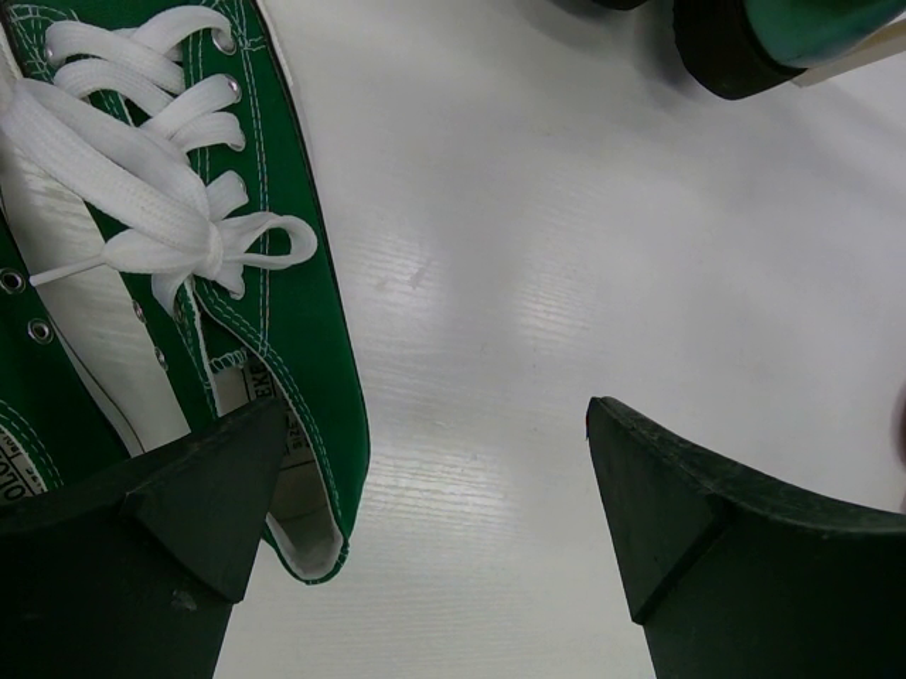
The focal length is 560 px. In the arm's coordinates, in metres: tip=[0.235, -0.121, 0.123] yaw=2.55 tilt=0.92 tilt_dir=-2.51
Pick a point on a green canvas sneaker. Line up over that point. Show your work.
Green canvas sneaker: at (152, 109)
Spot straight below the gripper: (358, 378)
Error right in the image ≈ -0.070 m
Error up in the image ≈ 0.090 m
Image right, in the arm's axes = (cos(yaw), sin(yaw)) = (cos(2.55), sin(2.55)) = (-0.830, 0.558)
Image up, in the arm's axes = (-sin(yaw), cos(yaw)) = (-0.558, -0.830)
Move = error right * image right + error up * image up = -0.070 * (-0.830, 0.558) + 0.090 * (-0.558, -0.830) = (0.008, -0.114) m
Target = tip + move = (0.235, -0.121) + (0.008, -0.114) = (0.243, -0.235) m
Distance to move = sqrt(0.008^2 + (-0.114)^2) = 0.114 m
Lined up before the move (within 0.02 m)? 0.114 >= 0.02, so no
